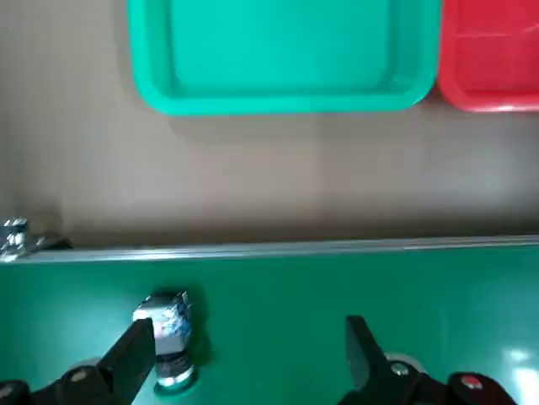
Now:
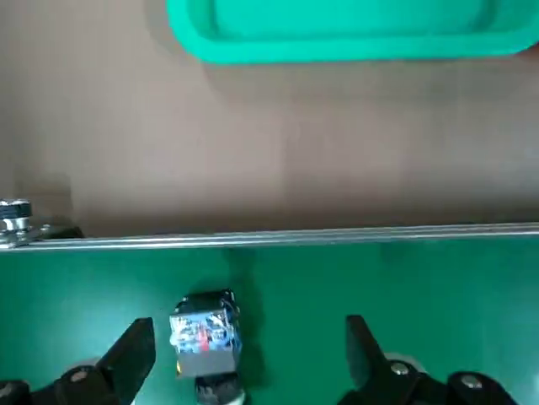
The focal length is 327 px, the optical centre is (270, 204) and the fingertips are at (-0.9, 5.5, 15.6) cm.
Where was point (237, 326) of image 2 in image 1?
[187, 318]
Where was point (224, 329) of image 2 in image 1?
[174, 320]
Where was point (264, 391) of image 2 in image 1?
[210, 366]
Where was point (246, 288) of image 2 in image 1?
[196, 289]
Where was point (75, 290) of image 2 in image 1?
[65, 296]
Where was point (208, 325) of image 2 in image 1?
[162, 317]
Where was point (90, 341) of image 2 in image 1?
[76, 341]
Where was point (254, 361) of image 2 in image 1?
[203, 344]
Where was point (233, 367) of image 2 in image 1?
[182, 348]
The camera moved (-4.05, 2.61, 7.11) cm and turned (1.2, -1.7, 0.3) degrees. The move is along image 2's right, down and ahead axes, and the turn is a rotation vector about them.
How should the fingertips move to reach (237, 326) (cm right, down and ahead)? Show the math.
In image 1: (187, 318)
Lens distortion: small
Corrected for the turn = (187, 318) rotated by (-1.2, 1.7, -0.3) degrees = (197, 325)
Disparity in x = 197 - 237 = -40 px
Pixels from centre = 197 - 270 = -73 px
Depth = (focal length * move right - pixels from centre * move ahead) / disparity = (327 * (-4.05) - (-73) * 7.11) / (-40) = (-1324.35 - (-519.03)) / (-40) = -805.32 / (-40) = 20.1 cm
Right of the camera = (x - centre x) * depth / focal length = (237 - 270) * 20.1 / 327 = -2.0 cm
Down from the camera = (y - centre y) * depth / focal length = (326 - 204) * 20.1 / 327 = 7.5 cm
Offset = (right, down, depth) - fingertips = (-2.0, 7.5, 20.1) - (-0.9, 5.5, 15.6) = (-1.1, 2.0, 4.5) cm
Would the fingertips close on that exact spot? no
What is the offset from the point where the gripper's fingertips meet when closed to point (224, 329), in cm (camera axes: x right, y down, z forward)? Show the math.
In image 1: (174, 320)
Lens distortion: small
Corrected for the turn = (174, 320) rotated by (-1.2, 1.7, -0.3) degrees = (184, 327)
Disparity in x = 184 - 224 = -40 px
Pixels from centre = 184 - 270 = -86 px
Depth = (focal length * move right - pixels from centre * move ahead) / disparity = (327 * (-4.05) - (-86) * 7.11) / (-40) = (-1324.35 - (-611.46)) / (-40) = -712.89 / (-40) = 17.8 cm
Right of the camera = (x - centre x) * depth / focal length = (224 - 270) * 17.8 / 327 = -2.5 cm
Down from the camera = (y - centre y) * depth / focal length = (329 - 204) * 17.8 / 327 = 6.8 cm
Offset = (right, down, depth) - fingertips = (-2.5, 6.8, 17.8) - (-0.9, 5.5, 15.6) = (-1.6, 1.3, 2.2) cm
Would the fingertips close on that exact spot? no
